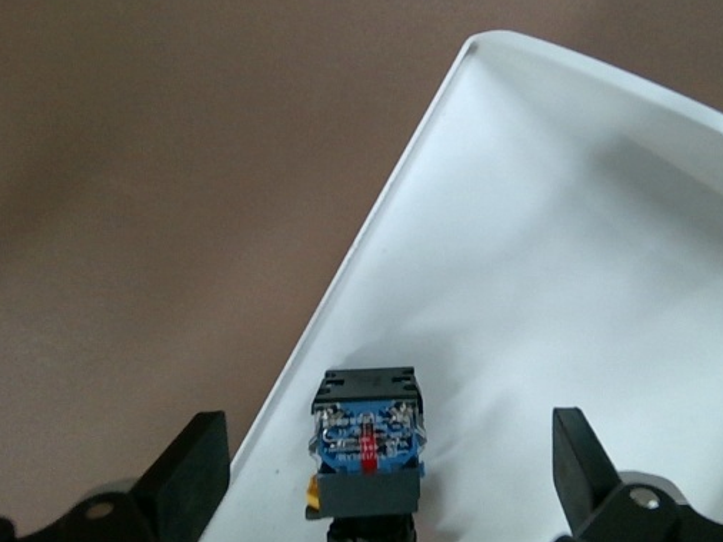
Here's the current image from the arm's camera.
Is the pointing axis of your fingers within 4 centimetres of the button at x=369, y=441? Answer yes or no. yes
